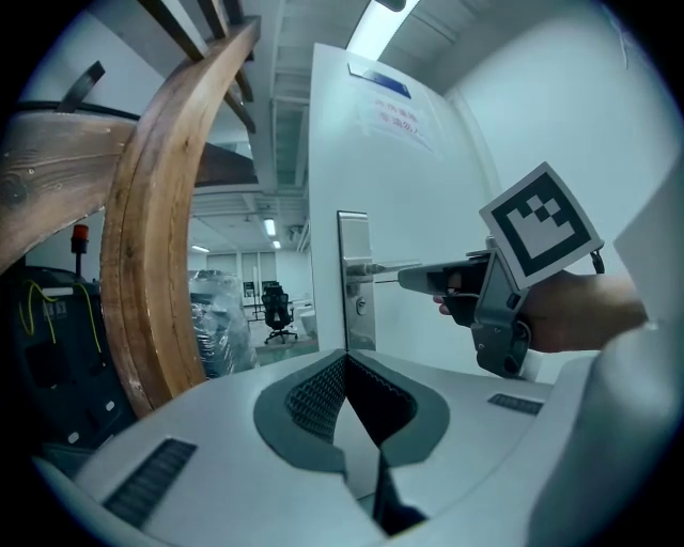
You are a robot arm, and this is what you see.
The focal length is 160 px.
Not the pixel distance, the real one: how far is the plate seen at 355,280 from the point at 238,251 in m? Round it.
Approximately 3.9 meters.
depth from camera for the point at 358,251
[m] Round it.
Approximately 0.3 meters.
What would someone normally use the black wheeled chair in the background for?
It's normally used for sitting on, such as when working at a desk.
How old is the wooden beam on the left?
Can't tell its age from the photo.
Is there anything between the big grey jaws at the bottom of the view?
No, those jaws look empty.
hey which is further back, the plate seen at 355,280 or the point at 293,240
The point at 293,240.
